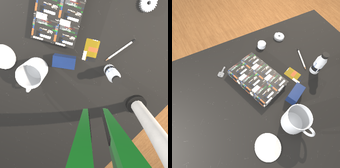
> Would the gear at <150, 0> be more than 28 cm from the camera in this shot? Format: JSON
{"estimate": true}
> what depth is the card at <91, 50> at
(in centimetres) Format: JSON
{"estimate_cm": 50.6}
> How far off is the mug at <31, 73> from whoever took this picture? (in centimetres) Format: JSON
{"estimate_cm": 53.5}
